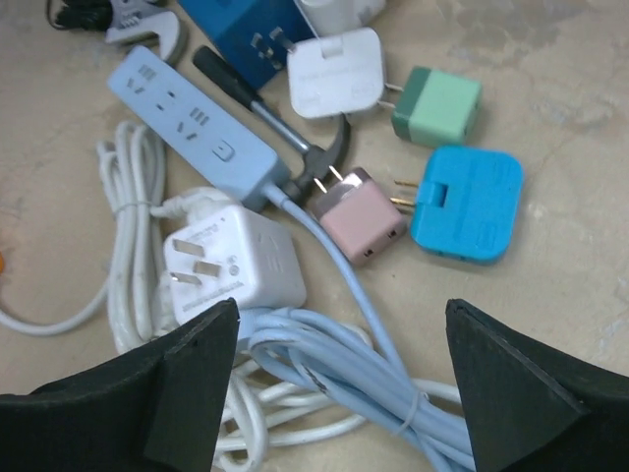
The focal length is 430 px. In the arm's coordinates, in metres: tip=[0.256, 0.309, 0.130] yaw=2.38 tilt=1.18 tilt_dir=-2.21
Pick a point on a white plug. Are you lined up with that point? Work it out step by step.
White plug: at (231, 256)
Spot straight below the gripper: (393, 345)
Gap right in the picture ≈ -0.075 m
Gap up in the picture ≈ 0.044 m
Picture right, in the arm's axes = (cos(yaw), sin(yaw)) = (cos(2.38), sin(2.38)) = (-0.724, 0.690)
Picture up, in the arm's axes = (-sin(yaw), cos(yaw)) = (-0.690, -0.724)
Move = gap right × picture right + gap up × picture up = -0.075 × (-0.724, 0.690) + 0.044 × (-0.690, -0.724) = (0.024, -0.084) m
Target = tip + move = (0.256, 0.309) + (0.024, -0.084) = (0.280, 0.225) m
Length of the move = √(0.024² + (-0.084)²) = 0.087 m
Lined up (within 0.02 m)? 0.087 ≥ 0.02, so no
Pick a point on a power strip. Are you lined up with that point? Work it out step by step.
Power strip: at (219, 147)
Spot straight below the gripper: (393, 345)
Gap right in the picture ≈ -0.107 m
Gap up in the picture ≈ 0.131 m
Picture right, in the arm's axes = (cos(yaw), sin(yaw)) = (cos(2.38), sin(2.38)) = (-0.724, 0.690)
Picture up, in the arm's axes = (-sin(yaw), cos(yaw)) = (-0.690, -0.724)
Move = gap right × picture right + gap up × picture up = -0.107 × (-0.724, 0.690) + 0.131 × (-0.690, -0.724) = (-0.013, -0.169) m
Target = tip + move = (0.256, 0.309) + (-0.013, -0.169) = (0.243, 0.140) m
Length of the move = √((-0.013)² + (-0.169)²) = 0.169 m
Lined up (within 0.02 m)? 0.169 ≥ 0.02, so no
